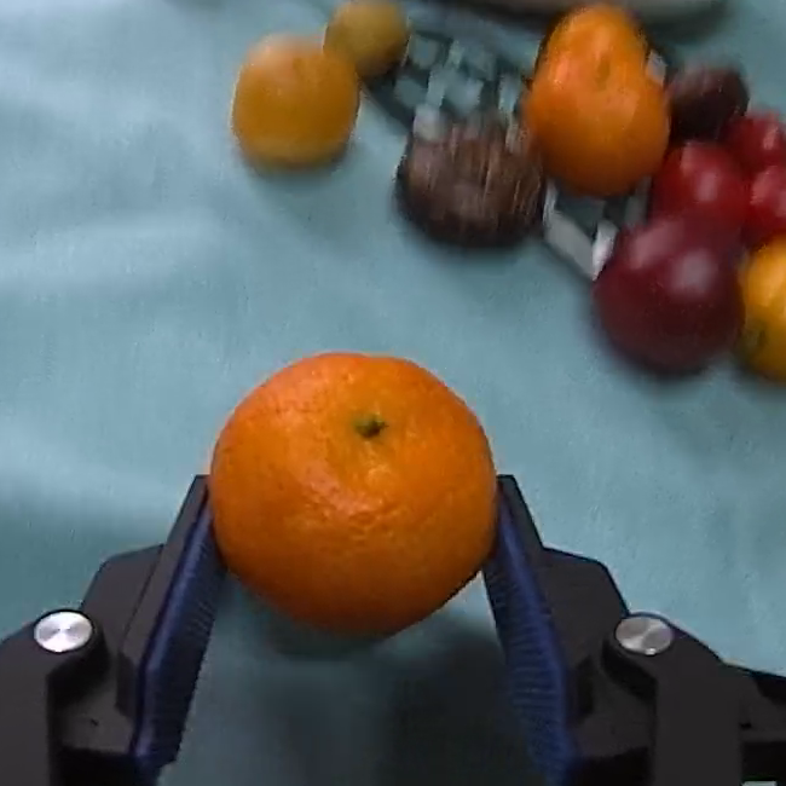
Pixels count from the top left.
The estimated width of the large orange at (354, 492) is 41 millimetres.
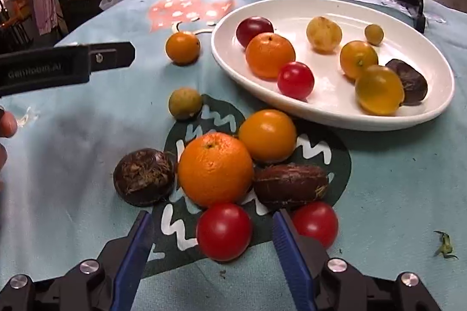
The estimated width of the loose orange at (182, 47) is 38 millimetres.
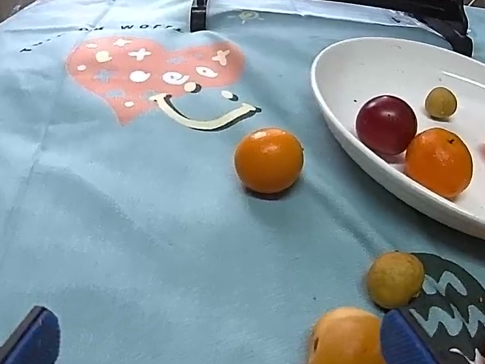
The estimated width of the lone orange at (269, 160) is 39 millimetres.
